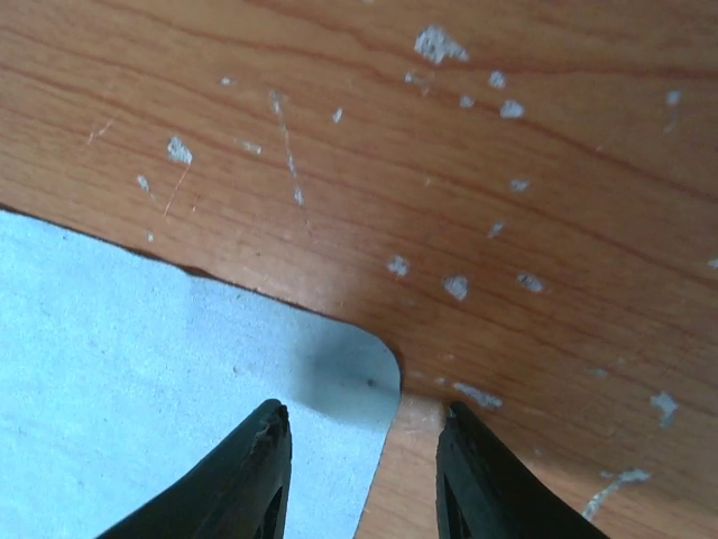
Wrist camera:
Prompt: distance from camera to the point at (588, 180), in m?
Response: 0.075 metres

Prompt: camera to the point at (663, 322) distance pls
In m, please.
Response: 0.079 metres

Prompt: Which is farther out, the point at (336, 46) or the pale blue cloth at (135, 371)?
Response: The pale blue cloth at (135, 371)

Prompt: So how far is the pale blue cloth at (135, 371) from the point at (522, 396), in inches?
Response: 3.8 inches

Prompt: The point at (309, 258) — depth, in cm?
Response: 9.3 centimetres

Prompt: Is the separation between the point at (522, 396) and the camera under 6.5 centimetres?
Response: Nope

